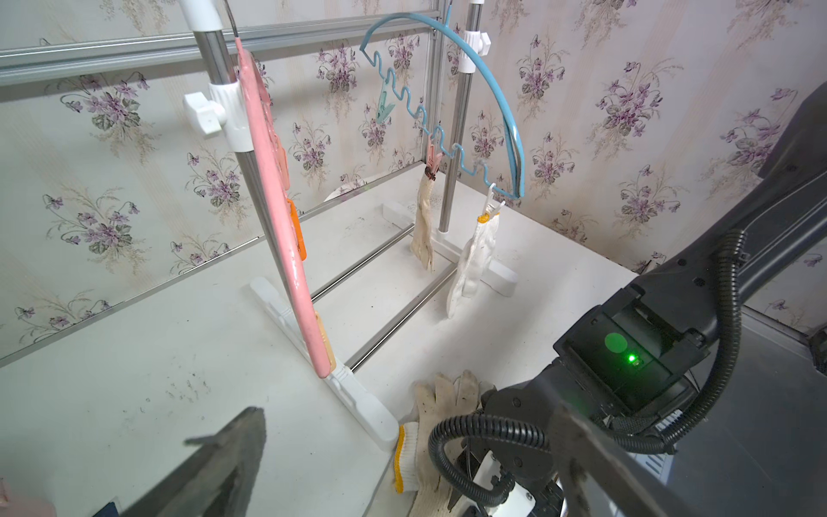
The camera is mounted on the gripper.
In image terms, the vertical direction the clipped white glove at [478, 252] must move to reach the beige glove at [443, 403] is down.
To line the beige glove at [443, 403] up with the gripper, the robot's other arm would have to move it in this image to the left.
Looking at the gripper, you'd find the clipped white glove at [478, 252] off to the right in this shot.
